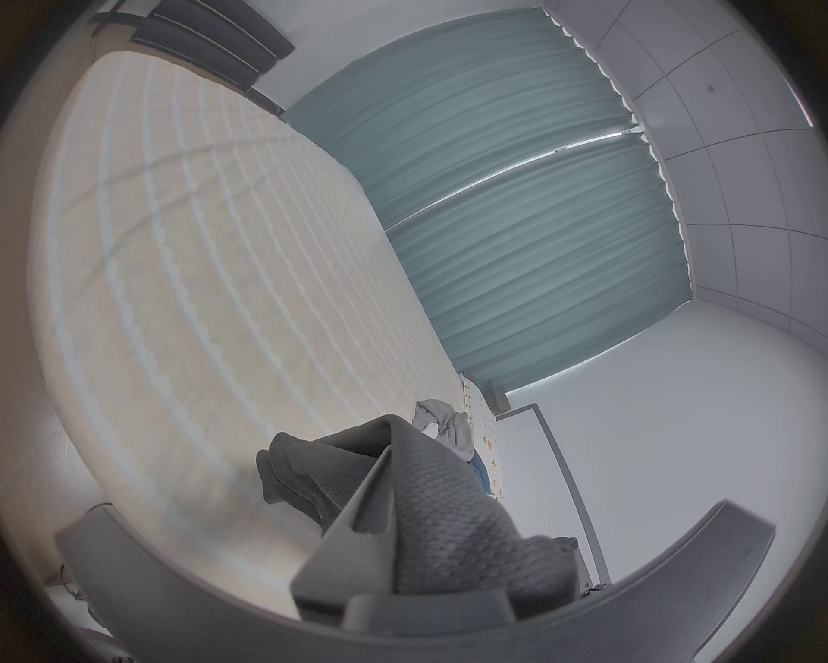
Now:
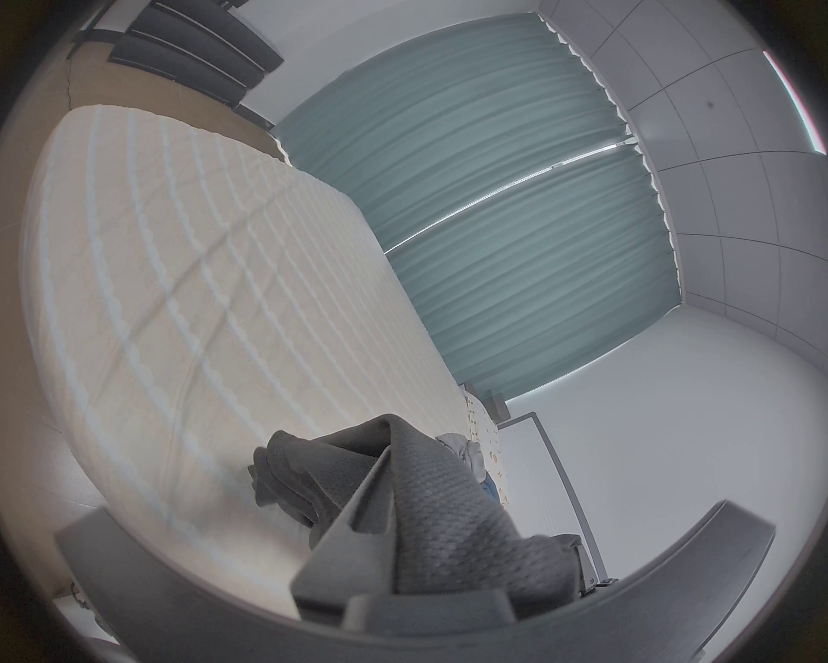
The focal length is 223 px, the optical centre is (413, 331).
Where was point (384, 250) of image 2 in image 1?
[385, 227]
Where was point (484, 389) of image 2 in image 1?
[485, 379]
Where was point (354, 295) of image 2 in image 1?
[337, 240]
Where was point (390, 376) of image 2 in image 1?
[367, 322]
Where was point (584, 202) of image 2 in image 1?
[590, 187]
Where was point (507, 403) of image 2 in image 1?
[508, 394]
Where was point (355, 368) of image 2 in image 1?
[322, 295]
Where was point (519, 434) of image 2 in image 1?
[518, 426]
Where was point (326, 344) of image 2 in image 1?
[291, 261]
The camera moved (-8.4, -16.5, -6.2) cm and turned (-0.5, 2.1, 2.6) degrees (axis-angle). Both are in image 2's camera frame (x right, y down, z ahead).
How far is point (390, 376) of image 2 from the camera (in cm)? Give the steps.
Same point in image 1: (367, 322)
Lens distortion: small
Corrected for the turn = (367, 322) rotated by (0.5, -2.1, -2.6) degrees = (358, 322)
Shift in y = 322 − 376 = -54 px
Pixels from centre = 322 − 331 = -9 px
Depth = (focal length × move down − pixels from centre × move ahead) ÷ shift = (223 × (-16.5) − (-9) × (-6.2)) ÷ (-54) = (-3679.5 − 55.8) ÷ (-54) = -3735.3 ÷ (-54) = 69.2 cm
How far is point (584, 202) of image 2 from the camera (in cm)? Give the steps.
Same point in image 1: (590, 187)
Lens distortion: too large to triangulate
Estimated depth ≈ 134.7 cm
